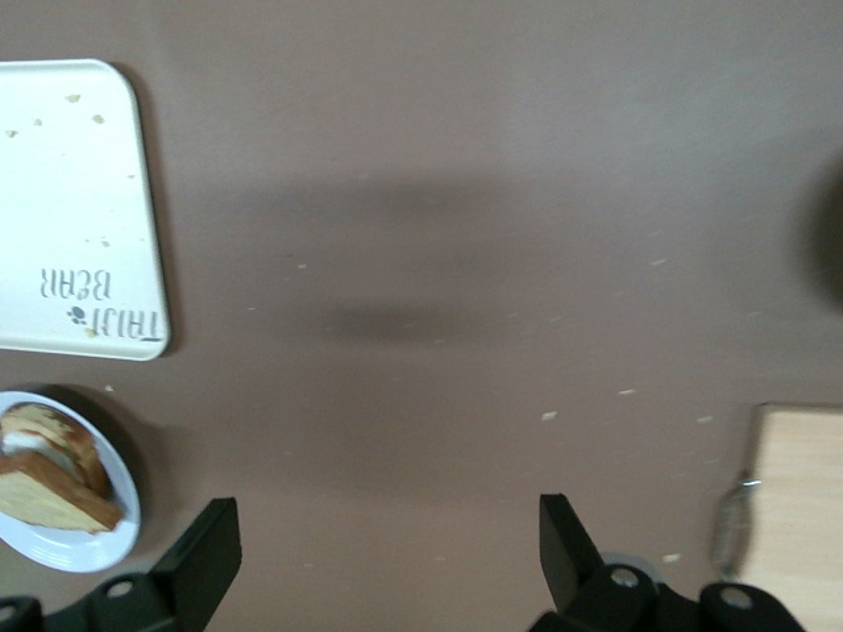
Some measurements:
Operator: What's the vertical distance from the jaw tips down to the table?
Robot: The drop is 27.3 cm.
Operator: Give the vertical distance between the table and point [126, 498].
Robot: Its height is 3.0 cm.
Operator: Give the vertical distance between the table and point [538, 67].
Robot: It's 0.0 cm up.
